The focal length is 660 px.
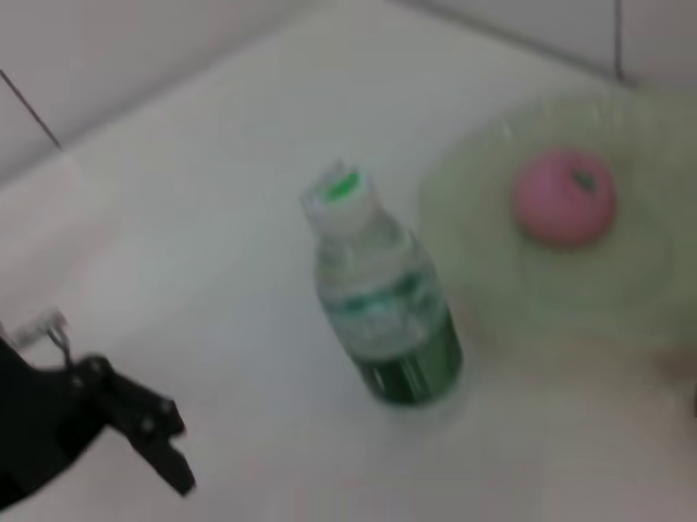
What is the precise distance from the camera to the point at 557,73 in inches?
22.07

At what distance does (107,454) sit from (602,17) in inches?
18.92

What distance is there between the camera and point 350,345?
0.329m

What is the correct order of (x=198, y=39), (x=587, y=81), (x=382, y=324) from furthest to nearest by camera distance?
(x=198, y=39)
(x=587, y=81)
(x=382, y=324)

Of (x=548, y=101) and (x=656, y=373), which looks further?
(x=548, y=101)

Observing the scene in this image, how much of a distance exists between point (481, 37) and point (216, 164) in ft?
0.917

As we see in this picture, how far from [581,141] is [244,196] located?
11.10 inches

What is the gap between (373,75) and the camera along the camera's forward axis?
0.644 meters

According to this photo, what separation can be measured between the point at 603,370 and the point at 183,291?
1.022ft

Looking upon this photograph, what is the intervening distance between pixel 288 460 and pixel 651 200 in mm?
283

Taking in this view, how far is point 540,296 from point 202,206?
31.5 cm

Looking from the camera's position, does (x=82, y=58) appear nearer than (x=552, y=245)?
No

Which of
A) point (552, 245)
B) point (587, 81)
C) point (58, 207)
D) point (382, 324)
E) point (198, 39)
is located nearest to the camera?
point (382, 324)

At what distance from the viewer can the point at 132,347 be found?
491 millimetres

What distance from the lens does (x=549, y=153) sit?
0.416 metres

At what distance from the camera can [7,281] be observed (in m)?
0.594

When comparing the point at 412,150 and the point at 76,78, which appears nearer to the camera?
the point at 412,150

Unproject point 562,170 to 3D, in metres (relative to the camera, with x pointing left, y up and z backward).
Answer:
(-0.127, 0.057, -0.408)

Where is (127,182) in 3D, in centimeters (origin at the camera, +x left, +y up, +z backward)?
(22.2, 7.9, -64.5)

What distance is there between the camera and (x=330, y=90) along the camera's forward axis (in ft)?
2.129

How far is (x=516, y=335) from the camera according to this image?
1.312ft

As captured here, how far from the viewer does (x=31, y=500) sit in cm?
42.7

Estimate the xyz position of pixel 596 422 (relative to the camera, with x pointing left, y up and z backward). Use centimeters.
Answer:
(-12.7, -8.4, -35.1)
